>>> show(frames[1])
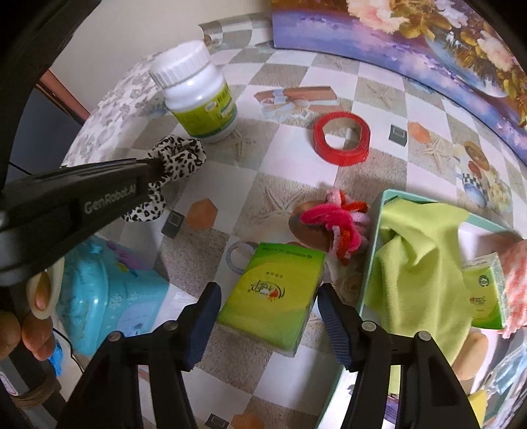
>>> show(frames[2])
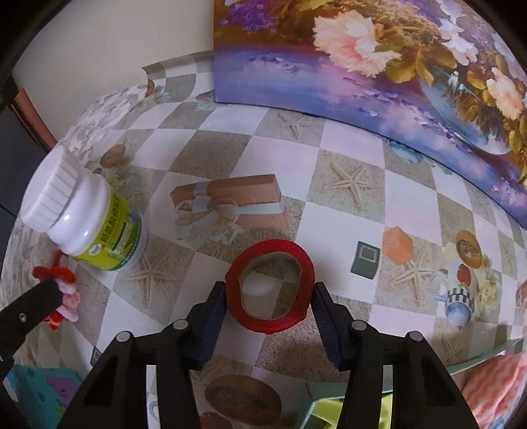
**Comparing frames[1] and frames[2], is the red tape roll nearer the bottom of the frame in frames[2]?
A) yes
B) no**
A

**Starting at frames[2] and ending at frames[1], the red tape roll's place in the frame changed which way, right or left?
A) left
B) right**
B

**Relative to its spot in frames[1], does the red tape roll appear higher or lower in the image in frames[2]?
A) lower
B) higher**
A

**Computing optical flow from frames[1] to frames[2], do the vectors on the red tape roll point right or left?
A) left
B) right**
A

